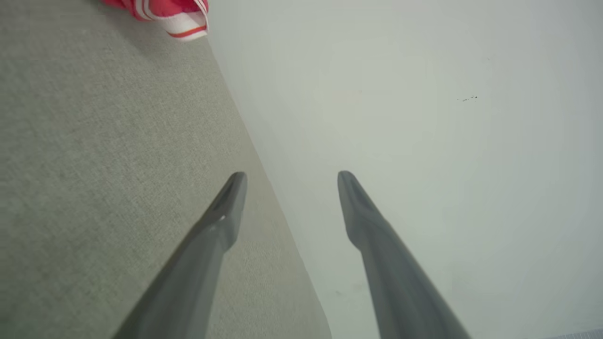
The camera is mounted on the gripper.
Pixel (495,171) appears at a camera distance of 0.638 m.
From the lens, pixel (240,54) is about 0.565 m away.
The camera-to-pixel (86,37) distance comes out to 0.160 m.
